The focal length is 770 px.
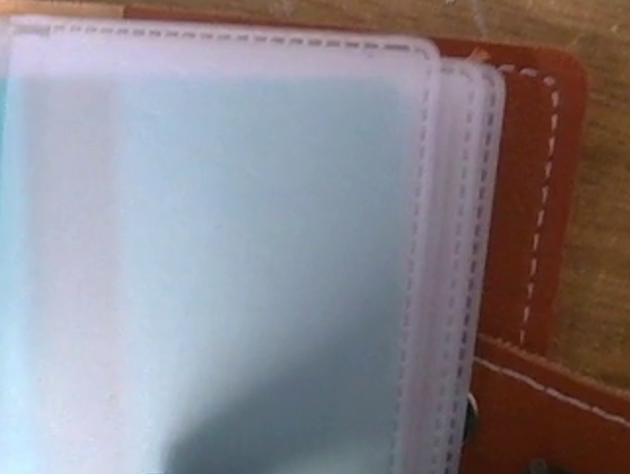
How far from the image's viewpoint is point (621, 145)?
3.66 inches

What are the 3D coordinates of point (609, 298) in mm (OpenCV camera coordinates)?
(37, 8, 94)

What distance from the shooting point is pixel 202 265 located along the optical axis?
3.57 inches

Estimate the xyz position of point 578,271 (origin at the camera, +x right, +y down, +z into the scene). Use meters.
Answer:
(0.033, 0.004, 0.095)

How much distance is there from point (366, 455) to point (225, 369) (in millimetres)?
19

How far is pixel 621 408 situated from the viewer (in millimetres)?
92

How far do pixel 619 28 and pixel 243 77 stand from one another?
0.046 m

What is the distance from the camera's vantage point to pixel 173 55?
0.090 m

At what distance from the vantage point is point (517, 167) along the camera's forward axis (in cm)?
9.4

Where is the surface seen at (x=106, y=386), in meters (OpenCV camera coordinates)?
(-0.026, 0.019, 0.096)

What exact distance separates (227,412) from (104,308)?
20 millimetres

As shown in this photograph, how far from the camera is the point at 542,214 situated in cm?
9.4

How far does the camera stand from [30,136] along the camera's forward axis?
95mm

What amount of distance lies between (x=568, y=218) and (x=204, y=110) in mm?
46

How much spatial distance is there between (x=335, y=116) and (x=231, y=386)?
0.111ft

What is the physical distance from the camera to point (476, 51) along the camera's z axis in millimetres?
95

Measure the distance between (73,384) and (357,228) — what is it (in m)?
0.042

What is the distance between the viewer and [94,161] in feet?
0.306
